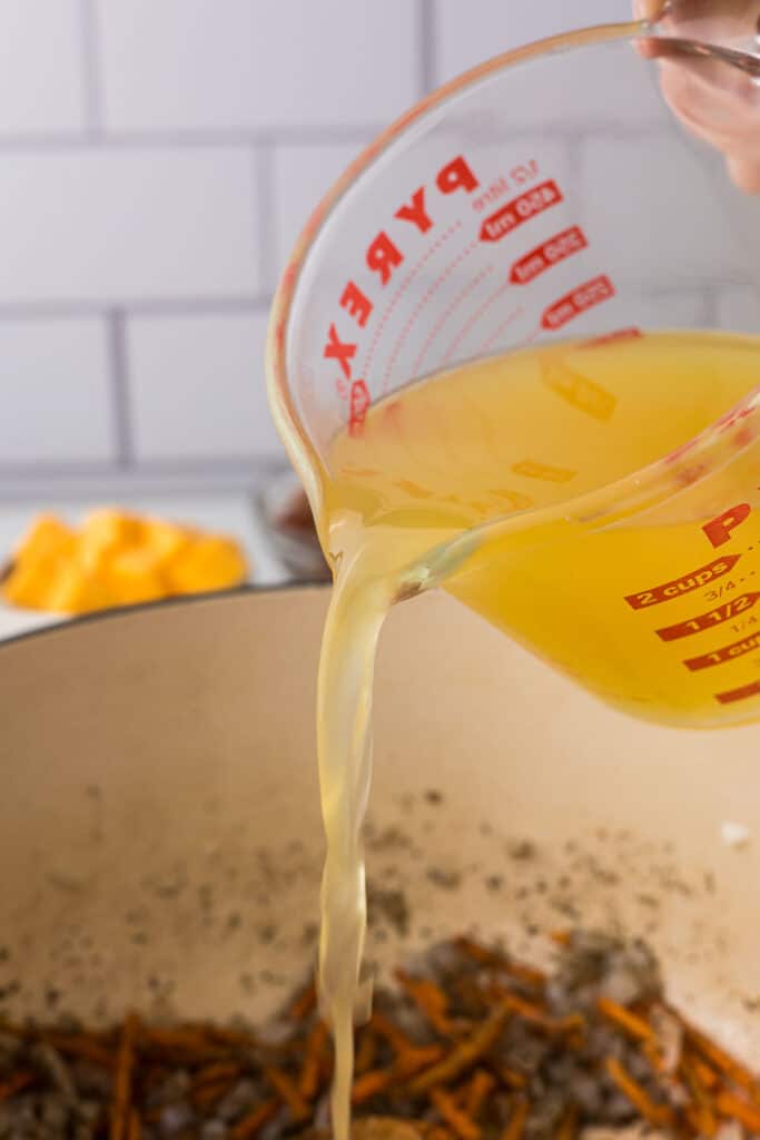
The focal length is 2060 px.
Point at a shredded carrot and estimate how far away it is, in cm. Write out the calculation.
Position in the image: (464, 1052)
Opposite edges: (415, 1093), (510, 1012)
Span in the image = √((510 − 415)² + (1093 − 1012)²) = 125 px
Real span ≈ 3.0 cm
Depth = focal length × real span / span in the image = 2060 × 3.0 / 125 = 49.4 cm
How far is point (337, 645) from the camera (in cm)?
40.4
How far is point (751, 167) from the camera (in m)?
0.43
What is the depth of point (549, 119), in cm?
43.4
